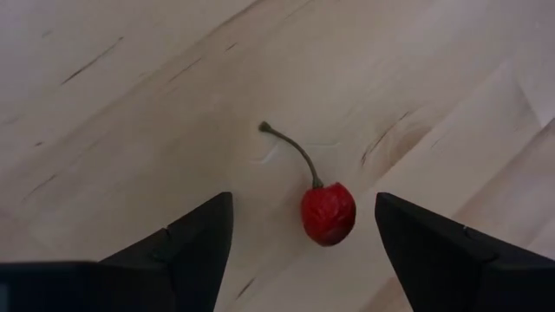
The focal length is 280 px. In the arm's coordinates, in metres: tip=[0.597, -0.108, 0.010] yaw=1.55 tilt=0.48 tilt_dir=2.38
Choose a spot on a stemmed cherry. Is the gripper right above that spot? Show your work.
Stemmed cherry: pixel (329, 212)
Spot straight below the gripper: (305, 207)
Offset right in the image ≈ 0.003 m
Offset up in the image ≈ 0.000 m
Image right, in the arm's axes = (cos(yaw), sin(yaw)) = (cos(1.55), sin(1.55)) = (0.021, 1.000)
Image up, in the arm's axes = (-sin(yaw), cos(yaw)) = (-1.000, 0.021)
Move = offset right × image right + offset up × image up = 0.003 × (0.021, 1.000) + 0.000 × (-1.000, 0.021) = (0.000, 0.003) m
Goal = tip + move = (0.597, -0.108) + (0.000, 0.003) = (0.597, -0.105) m
Distance to move = √(0.000² + 0.003²) = 0.003 m
Lined up (within 0.02 m)? 0.003 < 0.02, so yes
